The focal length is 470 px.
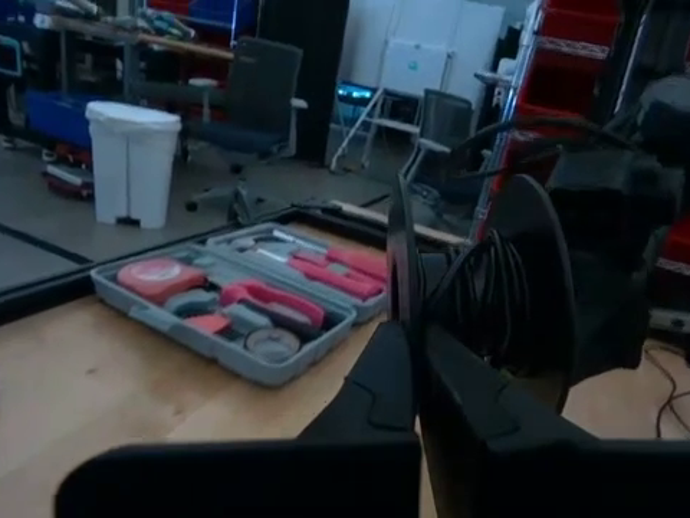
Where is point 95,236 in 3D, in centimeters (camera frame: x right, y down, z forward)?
(-125.1, -11.2, 241.5)

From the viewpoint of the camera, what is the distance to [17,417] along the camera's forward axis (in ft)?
0.898

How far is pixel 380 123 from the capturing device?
462.7 cm

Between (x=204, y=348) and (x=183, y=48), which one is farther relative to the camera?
(x=183, y=48)

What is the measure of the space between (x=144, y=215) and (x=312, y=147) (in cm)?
173.0

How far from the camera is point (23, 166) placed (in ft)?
10.763

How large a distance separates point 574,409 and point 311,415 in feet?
0.720

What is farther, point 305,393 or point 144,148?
point 144,148

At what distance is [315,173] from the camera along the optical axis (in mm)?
4118

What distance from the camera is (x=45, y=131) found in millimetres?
2991

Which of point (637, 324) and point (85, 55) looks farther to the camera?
point (85, 55)

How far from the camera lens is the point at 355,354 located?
395mm

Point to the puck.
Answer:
(401, 252)

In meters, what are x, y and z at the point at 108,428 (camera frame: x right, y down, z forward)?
(-0.137, 0.098, 0.277)

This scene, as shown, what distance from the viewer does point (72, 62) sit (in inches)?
127.29

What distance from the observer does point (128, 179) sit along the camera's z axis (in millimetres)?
2516

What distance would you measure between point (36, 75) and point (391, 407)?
4.036 m

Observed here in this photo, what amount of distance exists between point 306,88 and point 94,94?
4.926 ft
